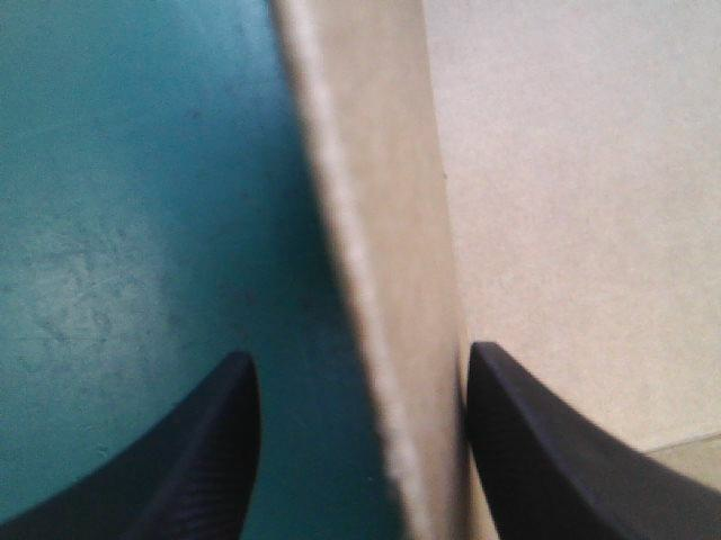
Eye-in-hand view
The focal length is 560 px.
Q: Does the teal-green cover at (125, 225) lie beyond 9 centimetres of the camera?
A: yep
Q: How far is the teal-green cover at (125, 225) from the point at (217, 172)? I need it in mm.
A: about 34 millimetres
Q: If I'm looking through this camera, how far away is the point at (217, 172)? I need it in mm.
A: about 177 millimetres
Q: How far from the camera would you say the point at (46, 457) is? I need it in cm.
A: about 19.3 centimetres
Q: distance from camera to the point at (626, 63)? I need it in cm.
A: about 17.3 centimetres
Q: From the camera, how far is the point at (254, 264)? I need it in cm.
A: about 18.4 centimetres
